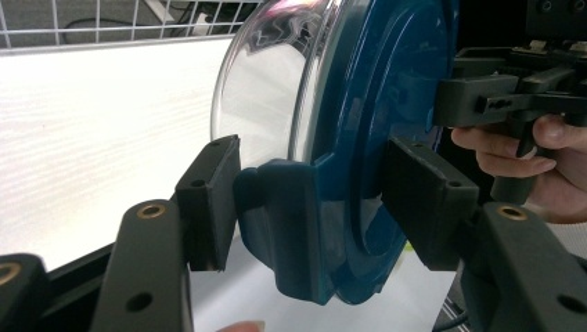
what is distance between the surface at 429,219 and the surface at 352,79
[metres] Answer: 0.046 meters.
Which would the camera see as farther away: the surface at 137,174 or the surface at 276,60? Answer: The surface at 137,174.
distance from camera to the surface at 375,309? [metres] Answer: 0.448 meters.
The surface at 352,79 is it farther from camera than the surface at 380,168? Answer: No.
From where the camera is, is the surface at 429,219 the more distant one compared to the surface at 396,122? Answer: No.
